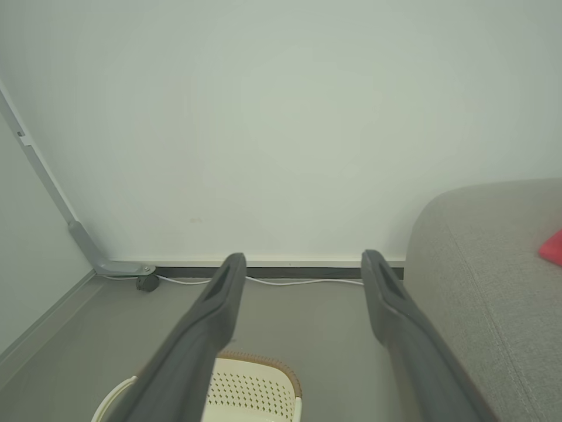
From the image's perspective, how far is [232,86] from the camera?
64.4cm

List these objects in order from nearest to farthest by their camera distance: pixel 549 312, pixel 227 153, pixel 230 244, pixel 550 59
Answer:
pixel 549 312 → pixel 550 59 → pixel 227 153 → pixel 230 244

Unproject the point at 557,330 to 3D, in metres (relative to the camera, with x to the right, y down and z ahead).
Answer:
(0.235, 0.100, 0.217)

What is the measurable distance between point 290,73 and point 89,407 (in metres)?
0.826

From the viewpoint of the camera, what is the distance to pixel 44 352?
77.8cm

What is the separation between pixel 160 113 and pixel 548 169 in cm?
87.7

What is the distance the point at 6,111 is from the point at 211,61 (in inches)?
21.97

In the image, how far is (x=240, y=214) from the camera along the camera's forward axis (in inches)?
31.97

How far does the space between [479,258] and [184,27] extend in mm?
663

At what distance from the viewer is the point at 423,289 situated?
425 mm

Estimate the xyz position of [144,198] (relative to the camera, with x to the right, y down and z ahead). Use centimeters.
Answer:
(-38.8, -3.3, 85.2)

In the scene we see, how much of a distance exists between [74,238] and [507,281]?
1076mm

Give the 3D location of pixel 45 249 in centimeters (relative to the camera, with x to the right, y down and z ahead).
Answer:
(-66.3, 10.8, 82.9)

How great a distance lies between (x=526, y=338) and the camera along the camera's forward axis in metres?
0.226

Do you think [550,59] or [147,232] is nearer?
[550,59]

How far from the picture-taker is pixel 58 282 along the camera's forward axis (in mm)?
856

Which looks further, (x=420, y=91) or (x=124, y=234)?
(x=124, y=234)

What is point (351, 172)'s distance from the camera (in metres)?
0.683

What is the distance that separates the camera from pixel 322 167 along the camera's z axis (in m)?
0.693

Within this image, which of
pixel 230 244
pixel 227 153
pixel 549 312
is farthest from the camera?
pixel 230 244

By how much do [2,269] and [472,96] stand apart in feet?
3.719

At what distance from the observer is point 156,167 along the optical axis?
790 millimetres

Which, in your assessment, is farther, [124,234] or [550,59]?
[124,234]
